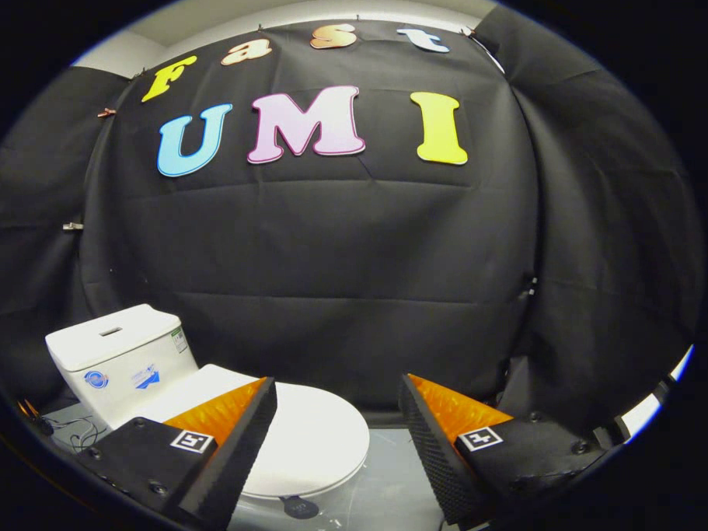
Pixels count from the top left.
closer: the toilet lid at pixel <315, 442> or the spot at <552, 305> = the toilet lid at pixel <315, 442>
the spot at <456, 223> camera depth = 70 cm
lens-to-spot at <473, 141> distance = 67 cm
